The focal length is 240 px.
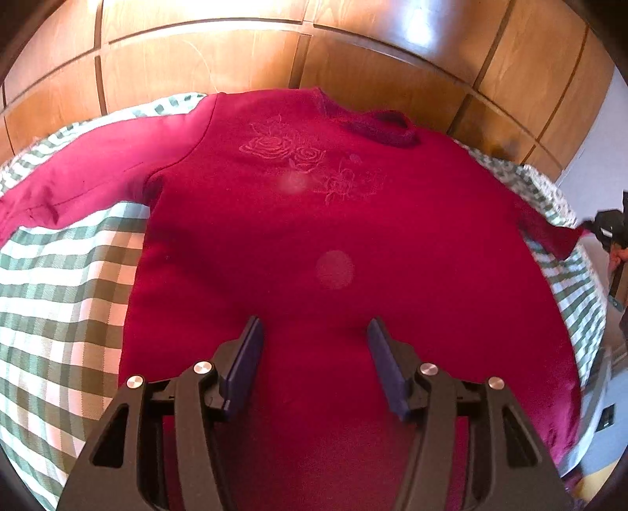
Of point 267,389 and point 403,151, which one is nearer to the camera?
point 267,389

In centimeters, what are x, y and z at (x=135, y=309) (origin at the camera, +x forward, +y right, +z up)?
(10.4, -9.5, -2.4)

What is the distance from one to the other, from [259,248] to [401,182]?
151 millimetres

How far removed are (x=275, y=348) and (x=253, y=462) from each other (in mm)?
58

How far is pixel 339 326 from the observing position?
125mm

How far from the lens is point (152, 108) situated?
0.232 m

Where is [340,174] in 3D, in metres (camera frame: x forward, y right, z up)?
(0.193, 0.024, 0.076)

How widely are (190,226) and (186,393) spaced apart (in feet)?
0.334

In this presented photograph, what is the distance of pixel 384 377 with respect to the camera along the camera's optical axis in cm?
9.0

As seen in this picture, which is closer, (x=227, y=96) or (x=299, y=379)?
(x=299, y=379)

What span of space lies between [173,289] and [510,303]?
0.254 m

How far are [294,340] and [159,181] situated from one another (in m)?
0.142

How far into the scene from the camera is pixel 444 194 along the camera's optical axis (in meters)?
0.217

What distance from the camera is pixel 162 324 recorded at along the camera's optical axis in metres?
0.104

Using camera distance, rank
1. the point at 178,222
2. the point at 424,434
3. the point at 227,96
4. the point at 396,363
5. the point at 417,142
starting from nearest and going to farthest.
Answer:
1. the point at 424,434
2. the point at 396,363
3. the point at 178,222
4. the point at 227,96
5. the point at 417,142

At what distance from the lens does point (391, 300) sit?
138 millimetres

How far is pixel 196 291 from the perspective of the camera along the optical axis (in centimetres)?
11.9

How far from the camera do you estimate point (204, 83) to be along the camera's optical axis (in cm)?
31.1

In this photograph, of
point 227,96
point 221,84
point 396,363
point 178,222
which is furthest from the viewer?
point 221,84

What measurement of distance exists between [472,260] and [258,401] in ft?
0.630

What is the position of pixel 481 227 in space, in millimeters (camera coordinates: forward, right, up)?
(205, 176, 39)

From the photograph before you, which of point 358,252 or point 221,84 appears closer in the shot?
point 358,252

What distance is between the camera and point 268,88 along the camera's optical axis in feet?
1.139
